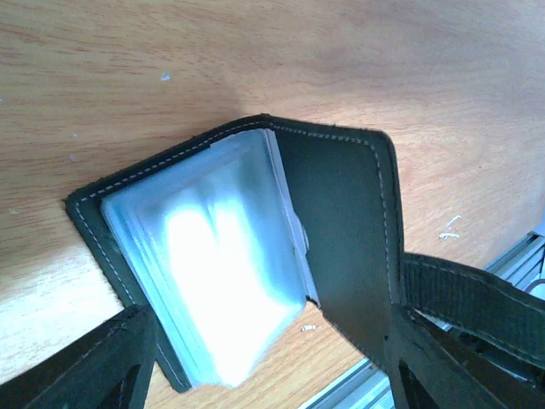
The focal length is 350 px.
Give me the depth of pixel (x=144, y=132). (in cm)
Approximately 12.6 cm.

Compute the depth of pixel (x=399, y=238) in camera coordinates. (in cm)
Estimated at 10.5 cm.

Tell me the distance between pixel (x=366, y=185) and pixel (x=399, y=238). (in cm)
~1.9 cm

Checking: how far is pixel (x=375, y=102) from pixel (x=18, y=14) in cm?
~18.0 cm

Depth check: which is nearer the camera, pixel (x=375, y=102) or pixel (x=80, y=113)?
It looks like pixel (x=80, y=113) is nearer.

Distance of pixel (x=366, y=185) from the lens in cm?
I'd estimate 10.6 cm.

